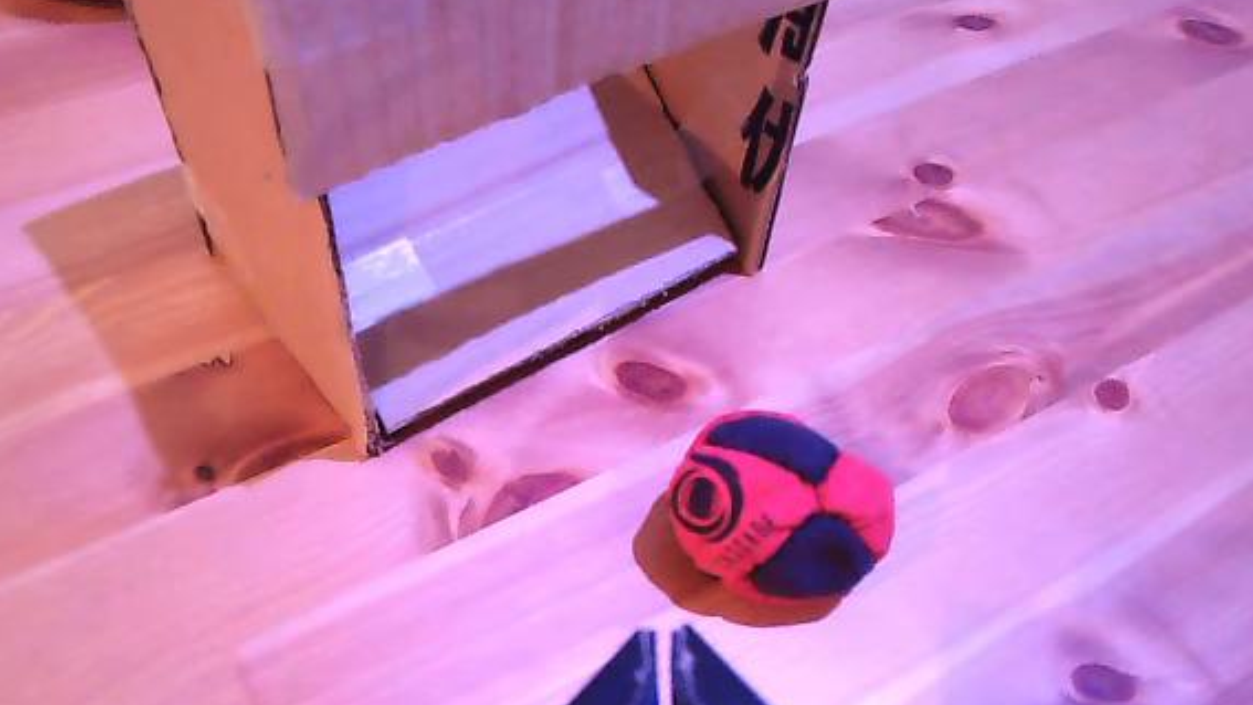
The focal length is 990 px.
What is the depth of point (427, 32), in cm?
19.2
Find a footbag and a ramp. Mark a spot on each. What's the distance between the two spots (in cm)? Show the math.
Footbag: pixel (781, 507), depth ≈ 24.2 cm
Ramp: pixel (507, 257), depth ≈ 31.0 cm
Difference across the image ≈ 10.4 cm
Depth difference = 31.0 - 24.2 = 6.8 cm
Distance = sqrt(difference across the image^2 + depth difference^2) = sqrt(10.4^2 + 6.8^2) = 12.4 cm
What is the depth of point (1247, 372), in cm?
33.2
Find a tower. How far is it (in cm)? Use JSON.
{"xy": [460, 34], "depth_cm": 19.7}
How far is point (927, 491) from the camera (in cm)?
29.8
